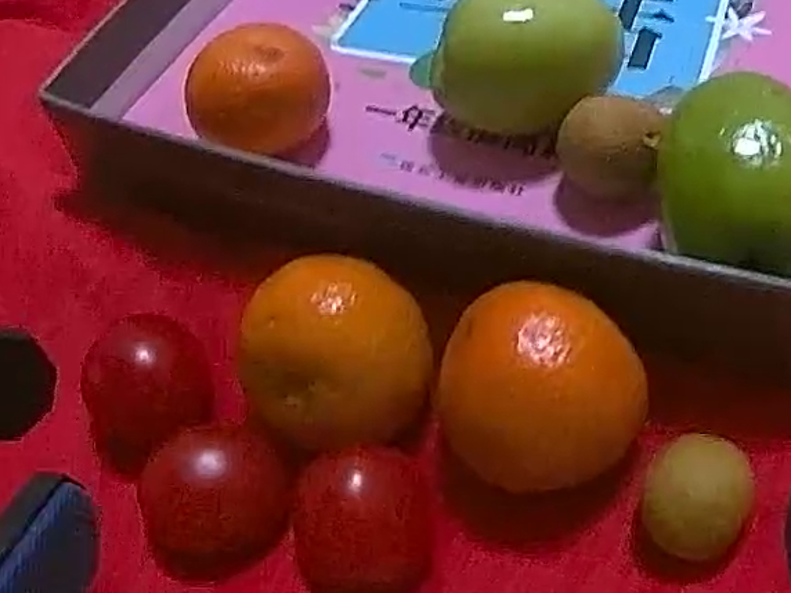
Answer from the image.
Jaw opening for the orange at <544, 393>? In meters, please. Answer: Somewhere near 0.040 meters.
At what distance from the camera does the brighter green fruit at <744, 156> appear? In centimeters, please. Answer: The brighter green fruit at <744, 156> sits about 15.9 centimeters away.
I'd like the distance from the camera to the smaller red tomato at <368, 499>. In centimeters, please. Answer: Maybe 15.8 centimeters.
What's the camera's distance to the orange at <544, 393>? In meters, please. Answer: 0.152 meters or so.
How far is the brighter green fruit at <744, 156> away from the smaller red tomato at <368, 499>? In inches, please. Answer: Close to 3.9 inches.
